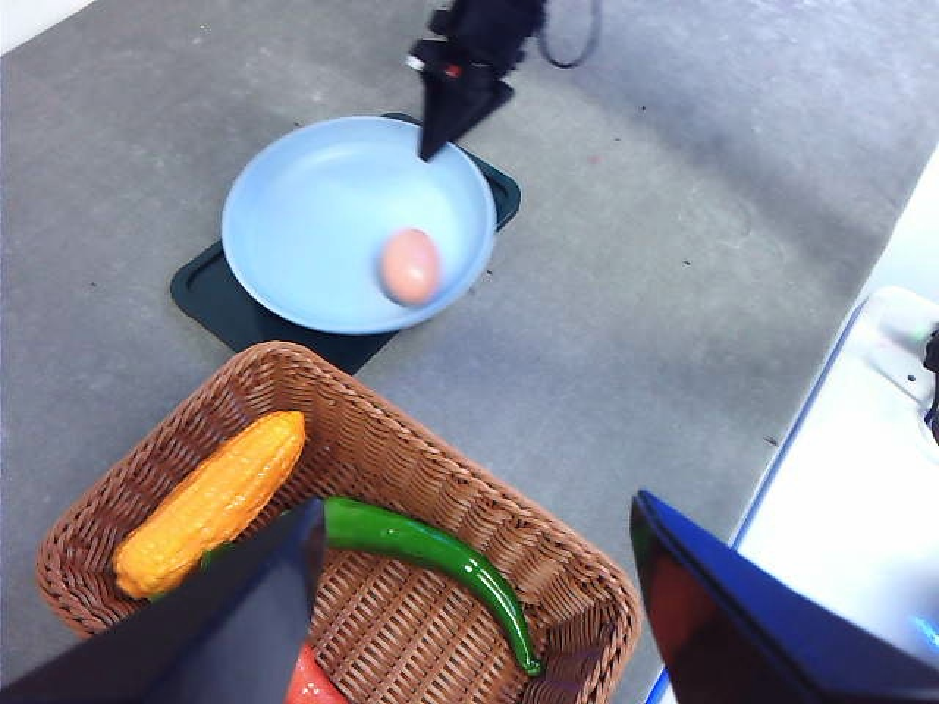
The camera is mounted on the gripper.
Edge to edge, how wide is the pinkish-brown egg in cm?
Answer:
Best guess: 4.9 centimeters.
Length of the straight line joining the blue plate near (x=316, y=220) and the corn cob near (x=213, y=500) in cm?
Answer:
Looks like 27.1 centimeters.
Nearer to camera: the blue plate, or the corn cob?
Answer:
The corn cob, by the look of it.
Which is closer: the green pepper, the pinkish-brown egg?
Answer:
The green pepper is closer to the camera.
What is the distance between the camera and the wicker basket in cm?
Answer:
Roughly 41.0 centimeters from the viewpoint.
